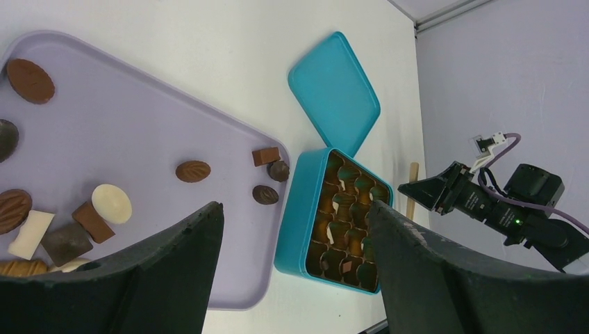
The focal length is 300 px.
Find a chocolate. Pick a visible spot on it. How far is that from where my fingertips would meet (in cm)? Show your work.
Where the fingertips would meet: pixel (295, 205), depth: about 14.9 cm
Chocolate: pixel (15, 198), depth: about 23.1 cm
Forward = object depth - fingertip depth = 23.1 - 14.9 = 8.2 cm
Right of the fingertips: about -21.8 cm
Down from the fingertips: about 0.5 cm
Distance = sqrt(forward^2 + right^2 + down^2) = sqrt(8.2^2 + (-21.8)^2 + 0.5^2) = 23.3 cm
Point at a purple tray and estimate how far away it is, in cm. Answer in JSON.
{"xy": [119, 126], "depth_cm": 29.4}
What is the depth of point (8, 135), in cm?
22.5
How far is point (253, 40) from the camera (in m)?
0.420
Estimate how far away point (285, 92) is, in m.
0.451
